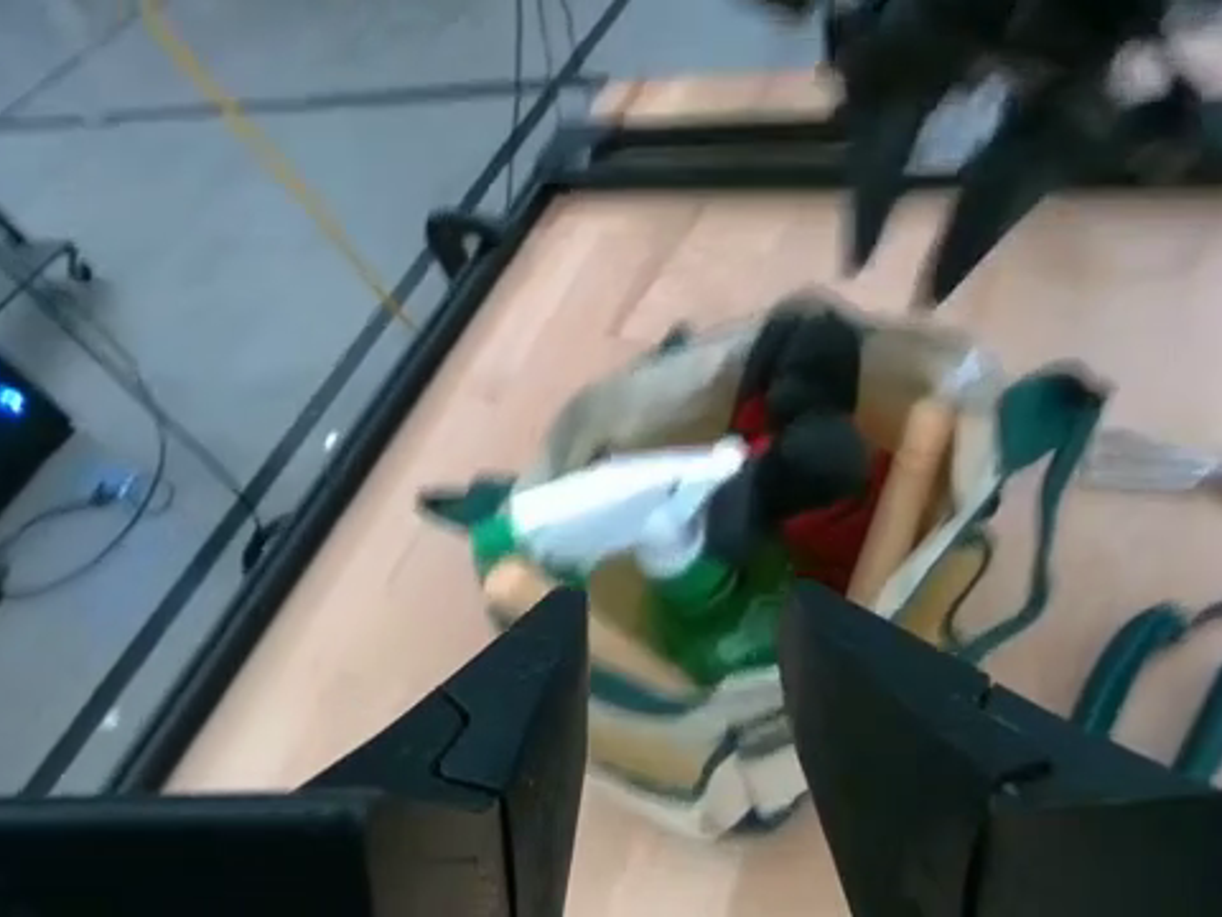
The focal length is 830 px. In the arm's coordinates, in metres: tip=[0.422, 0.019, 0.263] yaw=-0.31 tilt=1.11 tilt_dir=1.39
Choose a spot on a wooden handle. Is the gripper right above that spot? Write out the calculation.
Wooden handle: pixel (905, 485)
Spot straight below the gripper: below the image
Offset right in the image ≈ 0.063 m
Offset up in the image ≈ 0.126 m
Image right, in the arm's axes = (cos(yaw), sin(yaw)) = (cos(-0.31), sin(-0.31)) = (0.952, -0.305)
Image up, in the arm's axes = (-sin(yaw), cos(yaw)) = (0.305, 0.952)
Move = offset right × image right + offset up × image up = 0.063 × (0.952, -0.305) + 0.126 × (0.305, 0.952) = (0.098, 0.101) m
Goal = tip + move = (0.422, 0.019) + (0.098, 0.101) = (0.520, 0.120) m
Length of the move = √(0.098² + 0.101²) = 0.141 m
Lined up (within 0.02 m)? 0.141 ≥ 0.02, so no
